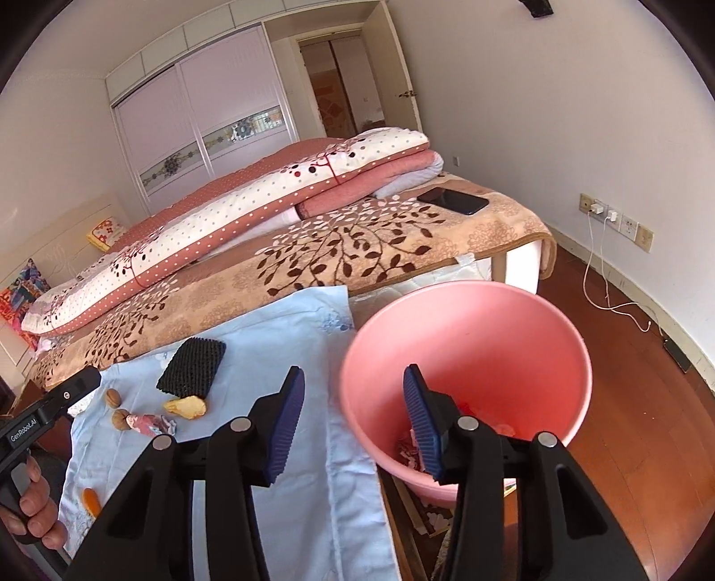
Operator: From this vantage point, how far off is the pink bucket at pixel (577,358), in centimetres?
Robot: 17.8 centimetres.
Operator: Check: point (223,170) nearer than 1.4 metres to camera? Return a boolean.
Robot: False
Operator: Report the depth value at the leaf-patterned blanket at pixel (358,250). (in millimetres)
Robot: 463 millimetres.
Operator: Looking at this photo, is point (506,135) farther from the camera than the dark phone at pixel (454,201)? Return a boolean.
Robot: True
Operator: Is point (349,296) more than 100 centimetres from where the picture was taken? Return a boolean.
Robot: False
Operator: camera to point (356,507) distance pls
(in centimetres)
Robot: 16.3 centimetres.
